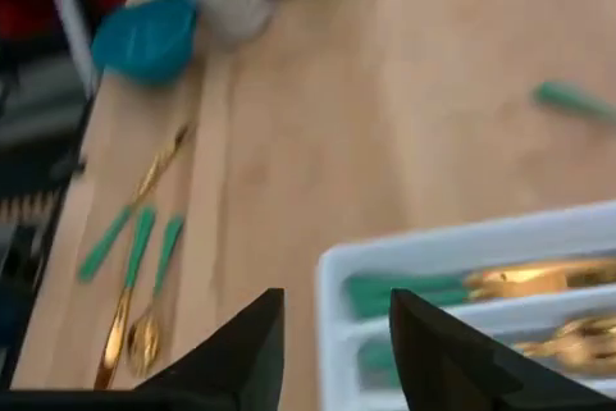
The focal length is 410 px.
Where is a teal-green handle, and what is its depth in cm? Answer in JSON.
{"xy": [97, 254], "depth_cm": 47.3}
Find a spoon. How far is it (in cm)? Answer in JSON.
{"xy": [146, 328], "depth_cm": 40.9}
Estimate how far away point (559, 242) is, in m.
0.326
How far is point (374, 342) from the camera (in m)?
0.330
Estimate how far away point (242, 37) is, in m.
0.580
